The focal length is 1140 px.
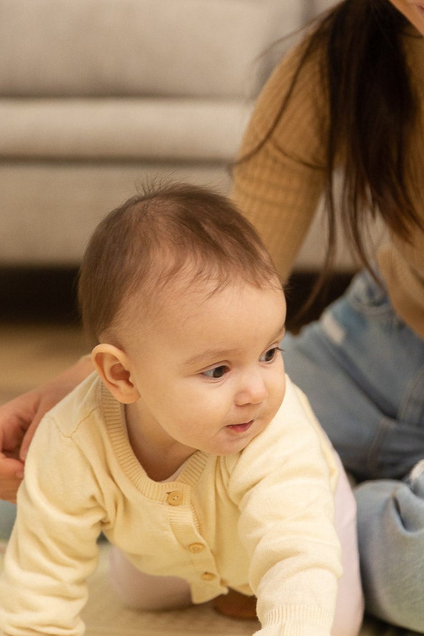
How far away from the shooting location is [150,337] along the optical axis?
731mm

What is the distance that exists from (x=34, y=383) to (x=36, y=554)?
1.09m

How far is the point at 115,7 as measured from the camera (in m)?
2.58

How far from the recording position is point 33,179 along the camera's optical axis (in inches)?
88.5

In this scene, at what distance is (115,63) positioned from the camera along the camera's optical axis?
2538mm

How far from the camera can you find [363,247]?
1.05m

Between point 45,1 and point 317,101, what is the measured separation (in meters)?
1.76

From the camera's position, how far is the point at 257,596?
2.48 feet

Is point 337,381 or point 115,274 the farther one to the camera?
point 337,381

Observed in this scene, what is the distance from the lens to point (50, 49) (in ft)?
8.50

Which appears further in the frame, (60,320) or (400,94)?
(60,320)

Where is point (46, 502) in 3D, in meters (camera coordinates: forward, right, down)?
(0.81, -0.12, 0.13)

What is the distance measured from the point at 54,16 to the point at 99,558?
5.82 ft

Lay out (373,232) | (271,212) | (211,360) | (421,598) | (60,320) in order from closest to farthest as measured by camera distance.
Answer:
(211,360) < (421,598) < (271,212) < (373,232) < (60,320)

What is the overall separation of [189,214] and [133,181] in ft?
4.88

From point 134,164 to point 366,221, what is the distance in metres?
1.24

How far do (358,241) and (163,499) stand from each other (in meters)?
0.32

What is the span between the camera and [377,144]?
98cm

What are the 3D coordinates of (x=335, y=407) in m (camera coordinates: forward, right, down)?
(1.13, 0.12, 0.09)

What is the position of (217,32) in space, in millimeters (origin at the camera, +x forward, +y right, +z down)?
(2535, 12, -616)

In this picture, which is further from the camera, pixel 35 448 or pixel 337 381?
pixel 337 381

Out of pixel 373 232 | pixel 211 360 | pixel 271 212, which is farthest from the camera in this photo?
pixel 373 232

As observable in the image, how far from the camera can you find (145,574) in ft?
3.12
